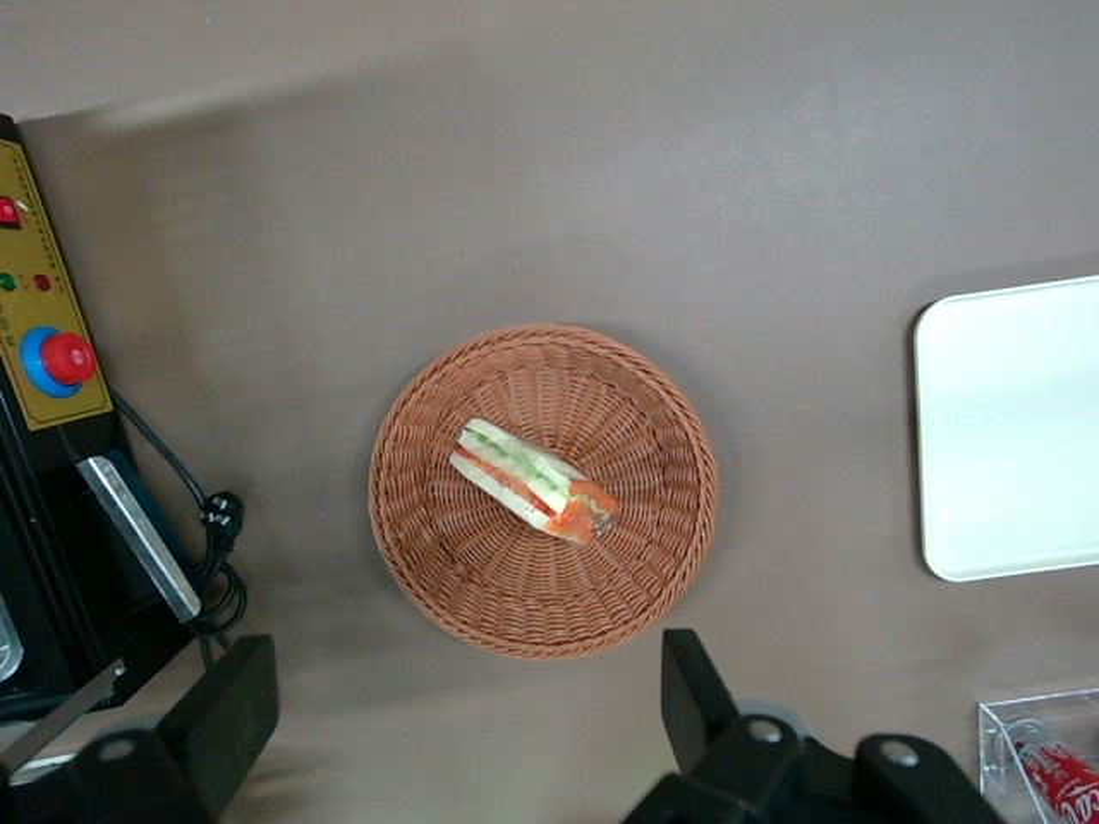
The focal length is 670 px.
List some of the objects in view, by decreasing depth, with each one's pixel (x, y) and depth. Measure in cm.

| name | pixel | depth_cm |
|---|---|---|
| clear plastic container | [1072, 716] | 65.0 |
| brown wicker basket | [490, 581] | 61.9 |
| white tray | [1007, 380] | 58.9 |
| red soda can | [1068, 785] | 58.4 |

